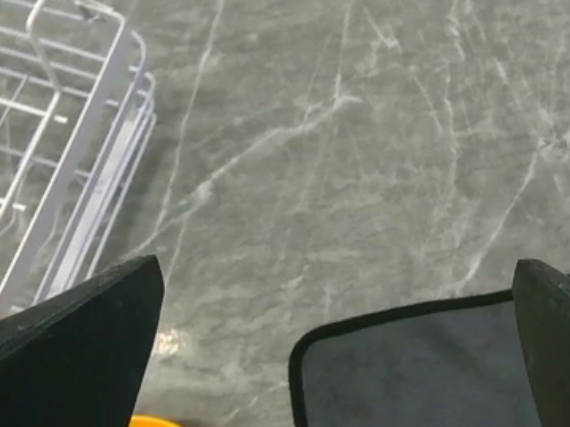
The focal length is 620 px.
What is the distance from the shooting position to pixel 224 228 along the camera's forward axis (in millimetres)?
497

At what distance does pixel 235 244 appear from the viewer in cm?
49.4

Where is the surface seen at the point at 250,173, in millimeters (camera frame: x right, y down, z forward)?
(-27, -33, 509)

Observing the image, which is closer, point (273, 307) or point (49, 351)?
point (49, 351)

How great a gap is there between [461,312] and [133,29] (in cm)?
36.3

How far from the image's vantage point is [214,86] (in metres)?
0.532

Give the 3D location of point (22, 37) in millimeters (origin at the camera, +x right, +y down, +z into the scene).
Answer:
(-219, -149, 545)

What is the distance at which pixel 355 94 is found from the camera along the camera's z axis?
0.523 metres

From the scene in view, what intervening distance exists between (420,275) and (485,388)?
9.6 cm

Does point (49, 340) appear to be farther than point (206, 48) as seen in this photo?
No

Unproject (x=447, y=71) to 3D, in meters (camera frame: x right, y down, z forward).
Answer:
(0.141, -0.123, 0.525)

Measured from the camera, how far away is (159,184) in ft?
1.675

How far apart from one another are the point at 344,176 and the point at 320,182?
0.066 ft

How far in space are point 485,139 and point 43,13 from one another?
393 millimetres

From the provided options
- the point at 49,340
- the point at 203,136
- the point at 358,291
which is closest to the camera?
the point at 49,340

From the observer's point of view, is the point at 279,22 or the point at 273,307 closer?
the point at 273,307

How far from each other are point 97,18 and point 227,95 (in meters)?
0.133

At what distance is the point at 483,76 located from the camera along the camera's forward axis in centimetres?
52.2

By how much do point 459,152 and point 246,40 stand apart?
0.208m

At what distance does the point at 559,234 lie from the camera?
48.1 centimetres

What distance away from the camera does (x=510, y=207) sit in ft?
1.604

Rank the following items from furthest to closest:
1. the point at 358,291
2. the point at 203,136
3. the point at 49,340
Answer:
the point at 203,136
the point at 358,291
the point at 49,340

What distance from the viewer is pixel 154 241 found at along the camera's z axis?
0.498 m
